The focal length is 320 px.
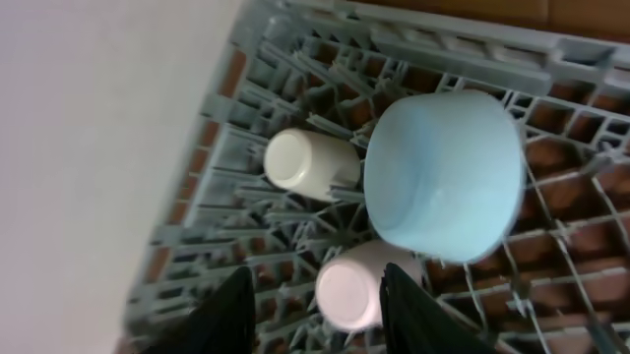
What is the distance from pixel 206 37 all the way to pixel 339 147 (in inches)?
12.20

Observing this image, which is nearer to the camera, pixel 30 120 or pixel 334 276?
pixel 334 276

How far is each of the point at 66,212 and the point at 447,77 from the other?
1.747 ft

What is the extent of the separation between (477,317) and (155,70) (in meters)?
0.501

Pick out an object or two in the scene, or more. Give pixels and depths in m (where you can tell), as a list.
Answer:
- grey rack (294, 59)
- pink cup (355, 289): 0.242 m
- white cup (299, 160): 0.292 m
- light-blue dish (444, 177): 0.174 m

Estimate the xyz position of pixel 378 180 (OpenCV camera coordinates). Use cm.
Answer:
(4.6, 0.3, 22.0)

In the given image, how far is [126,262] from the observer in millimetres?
561

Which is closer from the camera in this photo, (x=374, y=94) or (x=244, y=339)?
(x=244, y=339)

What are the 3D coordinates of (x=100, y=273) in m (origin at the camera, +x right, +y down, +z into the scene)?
(-0.357, 0.166, 0.534)

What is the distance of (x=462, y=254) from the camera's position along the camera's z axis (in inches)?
7.42

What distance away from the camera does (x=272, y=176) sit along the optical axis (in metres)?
0.308

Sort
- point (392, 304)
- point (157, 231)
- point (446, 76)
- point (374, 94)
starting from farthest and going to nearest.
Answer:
point (157, 231)
point (374, 94)
point (446, 76)
point (392, 304)

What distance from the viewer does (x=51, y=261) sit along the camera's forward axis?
0.470 metres

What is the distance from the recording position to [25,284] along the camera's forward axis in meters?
0.457

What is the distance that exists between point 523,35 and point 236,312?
244 mm

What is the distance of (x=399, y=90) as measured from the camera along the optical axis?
347mm

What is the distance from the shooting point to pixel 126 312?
1.461ft

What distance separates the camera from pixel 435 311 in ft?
0.230
